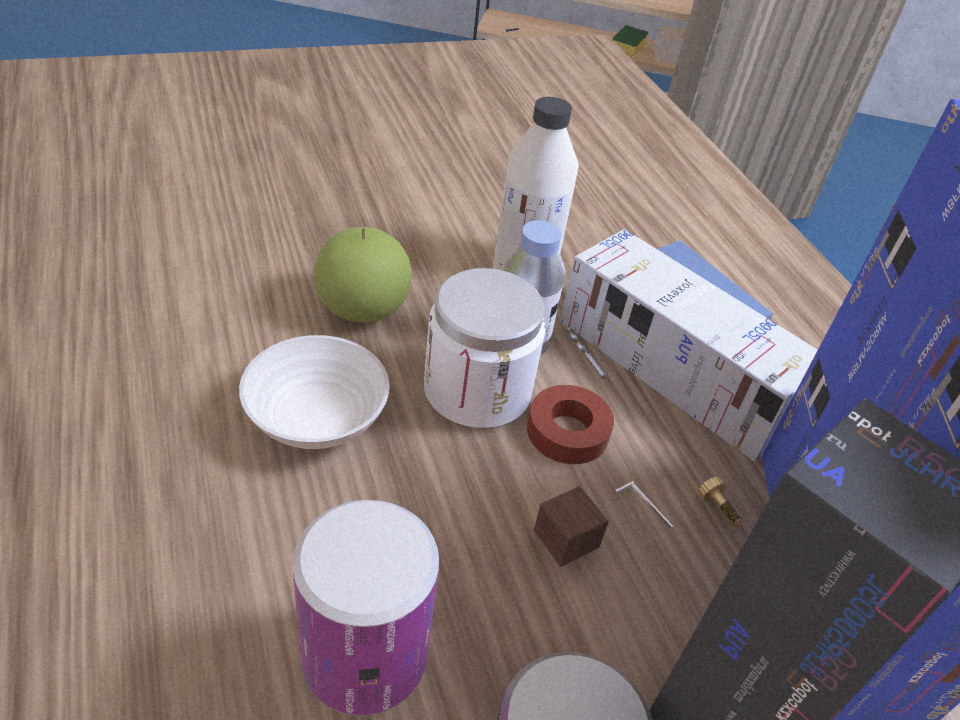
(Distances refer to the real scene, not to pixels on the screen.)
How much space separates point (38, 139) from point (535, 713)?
75.4cm

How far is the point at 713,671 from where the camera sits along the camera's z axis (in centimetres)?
43.0

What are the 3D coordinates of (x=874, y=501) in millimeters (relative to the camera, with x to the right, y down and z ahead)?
(156, 56, 333)

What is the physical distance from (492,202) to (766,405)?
14.69 inches

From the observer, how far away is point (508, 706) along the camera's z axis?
1.498 feet

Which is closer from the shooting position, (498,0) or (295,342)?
(295,342)

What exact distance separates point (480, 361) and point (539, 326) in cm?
5.0

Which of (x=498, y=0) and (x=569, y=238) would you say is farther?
(x=498, y=0)

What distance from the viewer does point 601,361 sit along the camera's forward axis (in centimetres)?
71.2

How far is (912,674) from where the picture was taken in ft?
1.428

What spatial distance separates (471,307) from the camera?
597mm

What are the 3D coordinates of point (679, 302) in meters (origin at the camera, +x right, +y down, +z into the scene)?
(0.157, -0.045, 0.663)

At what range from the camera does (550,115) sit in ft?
2.187

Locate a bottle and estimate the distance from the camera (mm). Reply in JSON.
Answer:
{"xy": [538, 177], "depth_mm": 690}

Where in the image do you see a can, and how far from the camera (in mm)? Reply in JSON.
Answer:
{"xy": [364, 604], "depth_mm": 408}

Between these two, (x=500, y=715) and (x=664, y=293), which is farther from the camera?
(x=664, y=293)

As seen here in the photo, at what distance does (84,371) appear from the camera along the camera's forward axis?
0.643 metres

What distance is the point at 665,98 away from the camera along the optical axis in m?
1.077

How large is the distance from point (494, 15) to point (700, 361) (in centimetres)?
189.7
